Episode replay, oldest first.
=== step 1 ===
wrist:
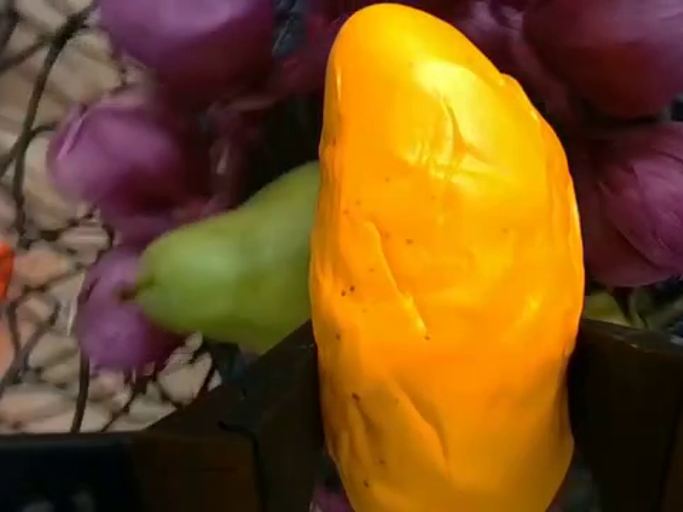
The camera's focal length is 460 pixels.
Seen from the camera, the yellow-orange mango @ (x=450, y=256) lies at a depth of 75 millimeters.
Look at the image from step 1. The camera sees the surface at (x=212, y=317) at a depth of 119 millimeters.
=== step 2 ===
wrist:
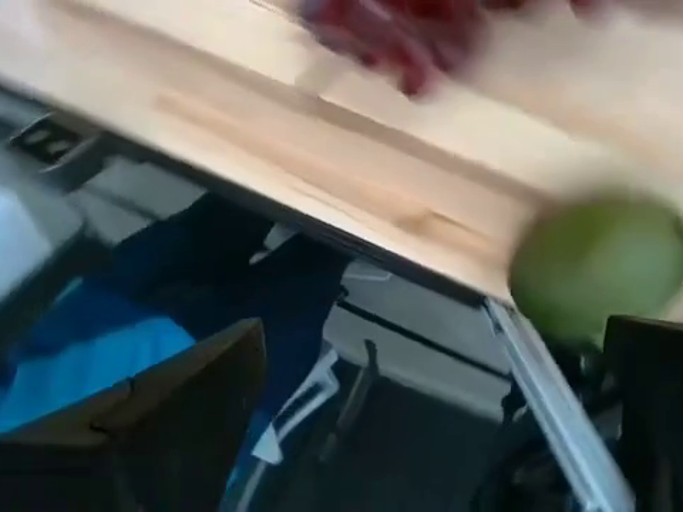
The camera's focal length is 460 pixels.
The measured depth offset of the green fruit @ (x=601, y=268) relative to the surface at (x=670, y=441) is 102 millimeters.
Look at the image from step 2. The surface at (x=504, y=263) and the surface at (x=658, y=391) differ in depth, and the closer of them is the surface at (x=658, y=391).
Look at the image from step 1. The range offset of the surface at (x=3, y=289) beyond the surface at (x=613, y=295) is 249 millimeters.
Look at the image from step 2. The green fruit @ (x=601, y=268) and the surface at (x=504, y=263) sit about 88 millimeters from each other.
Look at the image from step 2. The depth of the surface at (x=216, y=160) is 323 millimeters.
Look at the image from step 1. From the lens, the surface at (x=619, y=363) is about 71 millimeters away.
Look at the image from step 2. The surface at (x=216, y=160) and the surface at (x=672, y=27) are 265 millimeters apart.
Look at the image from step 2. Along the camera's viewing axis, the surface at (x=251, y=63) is 249 millimeters out.
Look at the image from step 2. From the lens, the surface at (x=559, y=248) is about 194 millimeters away.
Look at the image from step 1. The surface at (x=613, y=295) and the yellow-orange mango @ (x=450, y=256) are 90 millimeters apart.
